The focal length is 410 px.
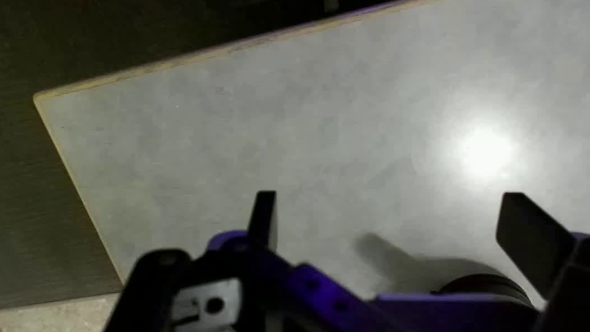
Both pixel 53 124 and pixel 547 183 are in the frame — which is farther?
pixel 53 124

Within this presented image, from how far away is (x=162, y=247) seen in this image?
67.5cm

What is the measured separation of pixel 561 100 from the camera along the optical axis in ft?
1.67

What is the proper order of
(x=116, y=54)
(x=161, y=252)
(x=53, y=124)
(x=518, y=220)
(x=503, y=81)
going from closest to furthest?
(x=161, y=252), (x=518, y=220), (x=503, y=81), (x=53, y=124), (x=116, y=54)

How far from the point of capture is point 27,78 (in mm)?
1470

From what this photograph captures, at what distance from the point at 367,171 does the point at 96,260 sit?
5.081 feet

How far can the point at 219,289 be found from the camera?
11.4 centimetres

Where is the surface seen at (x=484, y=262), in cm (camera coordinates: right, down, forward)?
(29.2, 14.8, 61.9)

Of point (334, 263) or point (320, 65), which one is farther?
point (334, 263)

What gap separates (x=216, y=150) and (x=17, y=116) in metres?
1.30

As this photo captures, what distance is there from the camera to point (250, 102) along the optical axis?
0.56 meters

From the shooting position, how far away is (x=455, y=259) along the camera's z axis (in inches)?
24.49

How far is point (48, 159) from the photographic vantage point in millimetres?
1588

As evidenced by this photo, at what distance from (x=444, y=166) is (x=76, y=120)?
1.724ft

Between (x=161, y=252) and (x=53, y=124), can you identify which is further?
(x=53, y=124)

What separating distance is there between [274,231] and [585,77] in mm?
530

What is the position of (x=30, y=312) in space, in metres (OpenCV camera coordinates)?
(-1.195, 0.662, 1.924)

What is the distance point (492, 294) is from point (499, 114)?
0.26 metres

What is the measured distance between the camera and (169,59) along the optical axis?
0.56 meters

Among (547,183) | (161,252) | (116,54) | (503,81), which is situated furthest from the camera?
(116,54)

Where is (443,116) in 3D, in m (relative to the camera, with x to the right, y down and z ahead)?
(0.198, -0.066, 0.536)

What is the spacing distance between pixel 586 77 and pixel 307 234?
1.412ft

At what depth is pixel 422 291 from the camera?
0.65 metres
